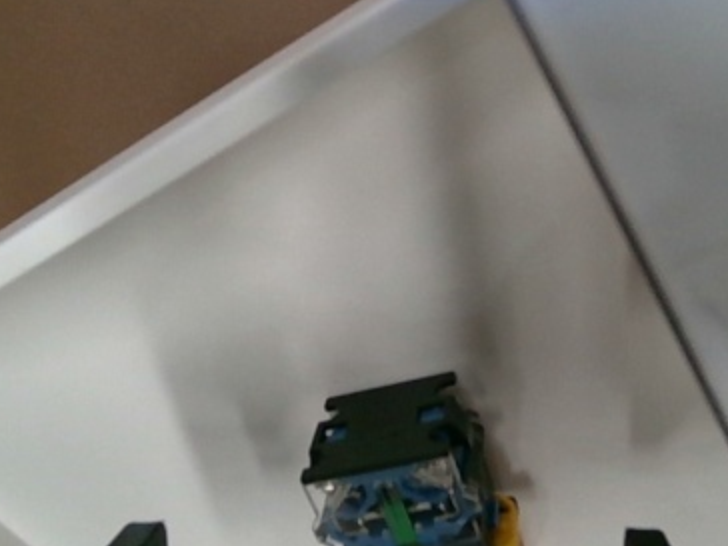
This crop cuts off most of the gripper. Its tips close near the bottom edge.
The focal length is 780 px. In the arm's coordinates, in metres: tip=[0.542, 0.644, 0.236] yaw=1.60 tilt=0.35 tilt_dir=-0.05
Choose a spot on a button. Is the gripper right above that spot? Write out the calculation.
Button: at (409, 509)
Spot straight below the gripper: (402, 537)
Error right in the image ≈ 0.002 m
Error up in the image ≈ 0.007 m
Image right, in the arm's axes = (cos(yaw), sin(yaw)) = (cos(1.60), sin(1.60)) = (-0.029, 1.000)
Image up, in the arm's axes = (-sin(yaw), cos(yaw)) = (-1.000, -0.029)
Move = error right · image right + error up · image up = 0.002 · (-0.029, 1.000) + 0.007 · (-1.000, -0.029) = (-0.007, 0.002) m
Target = tip + move = (0.542, 0.644) + (-0.007, 0.002) = (0.535, 0.646) m
Distance to move = √((-0.007)² + 0.002²) = 0.007 m
Lined up (within 0.02 m)? 0.007 < 0.02, so yes
